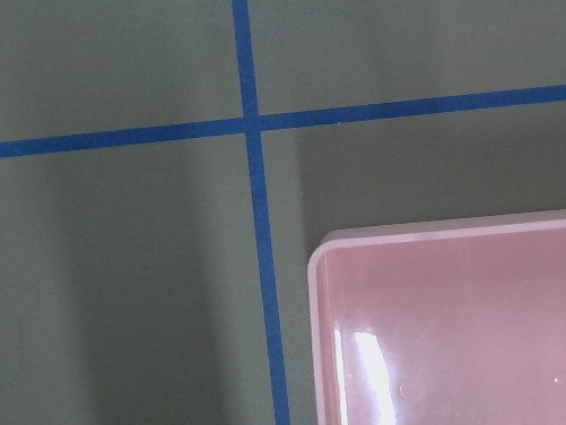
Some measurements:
Input: What's the distance to the spot at (496,19) from the camera position?
Output: roughly 327 mm
Input: How far does the spot at (98,251) sit from the spot at (496,19)?
Output: roughly 299 mm
Input: distance camera the spot at (62,249)
Output: roughly 352 mm
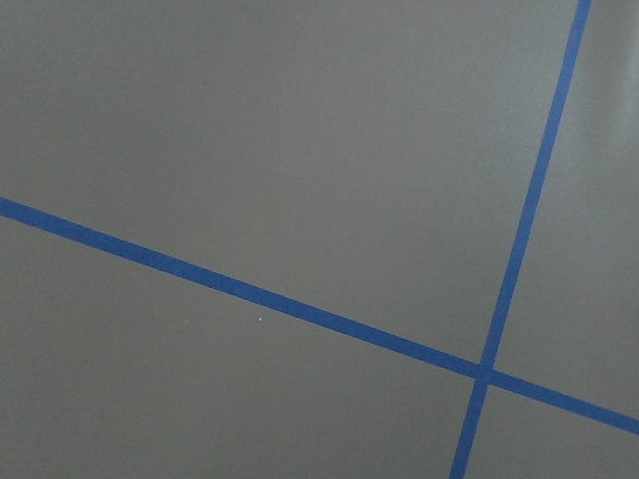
Input: What's the distance to the spot at (553,422) from the camera position?
Output: roughly 390 mm
Input: How far does the spot at (262,260) sit from the spot at (23,328)?
Output: roughly 142 mm
Input: distance camera the spot at (28,472)
Output: roughly 326 mm
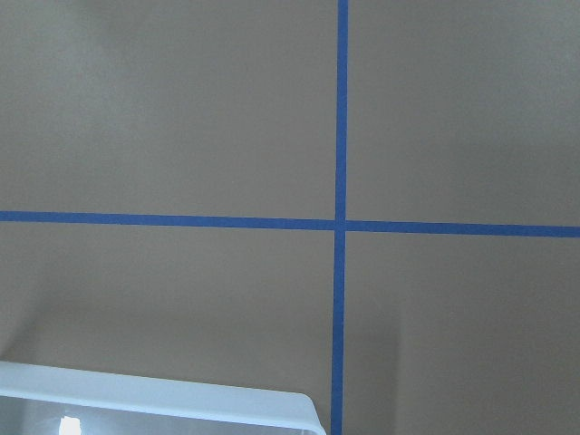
Input: What's the distance to the spot at (12,289) from the camera position?
Output: roughly 401 mm
Input: How far does the spot at (544,301) sit from the spot at (232,340)?
Output: roughly 288 mm
Input: distance camera the spot at (232,340)
Output: roughly 389 mm
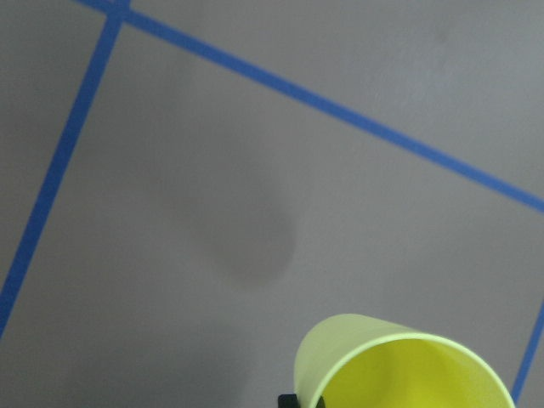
Input: What's the distance to the spot at (47,264) from the camera position?
Output: roughly 275 mm
Input: How far does the spot at (149,98) sit from the spot at (511,106)?
Output: roughly 304 mm
Input: distance camera the spot at (349,252)
Output: roughly 320 mm
